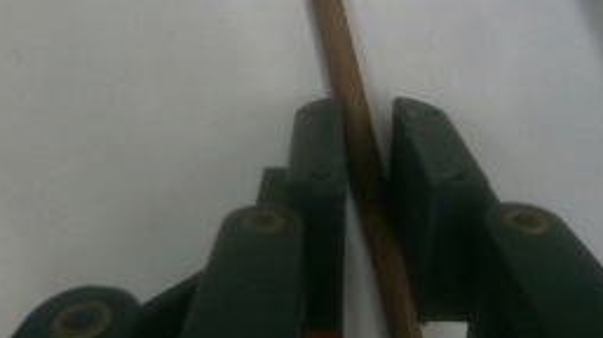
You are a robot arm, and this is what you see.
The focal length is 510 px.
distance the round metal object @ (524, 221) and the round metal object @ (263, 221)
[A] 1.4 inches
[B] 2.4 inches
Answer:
A
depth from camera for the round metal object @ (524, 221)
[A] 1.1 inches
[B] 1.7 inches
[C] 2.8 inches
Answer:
C
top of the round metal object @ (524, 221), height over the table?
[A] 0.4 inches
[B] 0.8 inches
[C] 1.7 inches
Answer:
C
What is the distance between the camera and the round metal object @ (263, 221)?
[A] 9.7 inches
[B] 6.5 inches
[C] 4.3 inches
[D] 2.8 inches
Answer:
D
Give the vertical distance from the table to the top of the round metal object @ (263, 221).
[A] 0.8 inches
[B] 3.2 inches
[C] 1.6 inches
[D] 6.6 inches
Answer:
C
